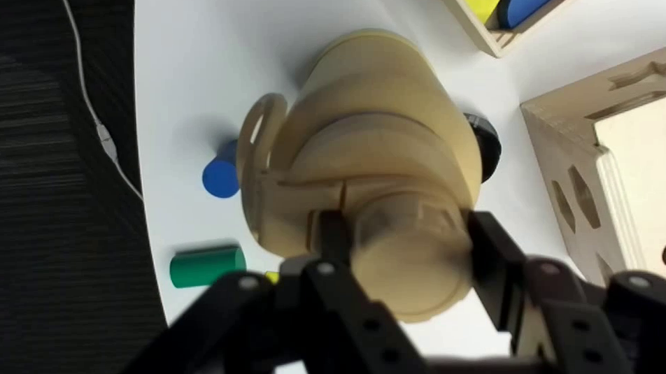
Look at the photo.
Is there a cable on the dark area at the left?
Yes, a white one.
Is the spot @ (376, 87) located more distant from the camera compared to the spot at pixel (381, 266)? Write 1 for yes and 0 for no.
1
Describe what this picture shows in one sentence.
A black gripper holds a beige object with a handle above a white table, with colored cylinders and light wooden boxes around it.
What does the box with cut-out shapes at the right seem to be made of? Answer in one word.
Wood
